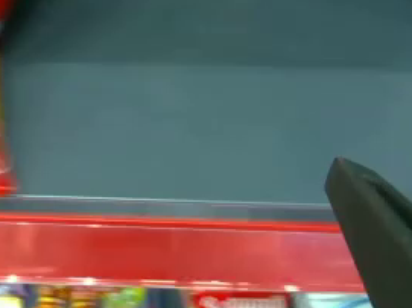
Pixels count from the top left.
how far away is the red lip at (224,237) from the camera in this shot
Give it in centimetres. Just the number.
25
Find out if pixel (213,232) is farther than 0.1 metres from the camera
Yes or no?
Yes.
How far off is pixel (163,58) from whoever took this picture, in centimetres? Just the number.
33
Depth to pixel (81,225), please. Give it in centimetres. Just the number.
24
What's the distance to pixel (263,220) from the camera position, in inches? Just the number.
10
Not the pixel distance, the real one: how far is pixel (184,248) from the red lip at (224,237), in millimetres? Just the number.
20
